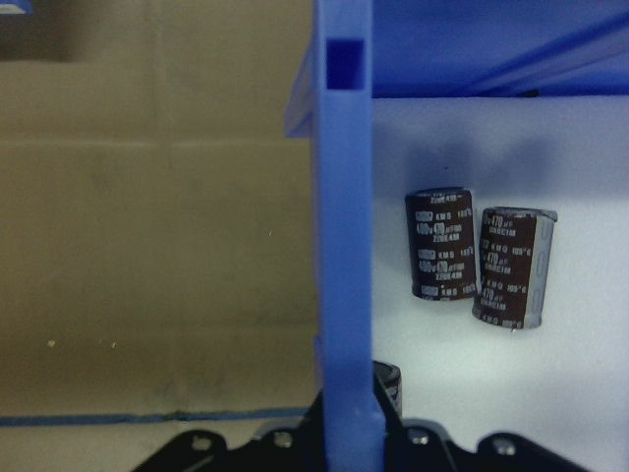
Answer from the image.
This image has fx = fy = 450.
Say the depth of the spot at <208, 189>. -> About 35.2 centimetres.
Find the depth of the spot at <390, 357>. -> About 36.0 centimetres.
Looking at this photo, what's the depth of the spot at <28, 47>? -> About 32.2 centimetres.
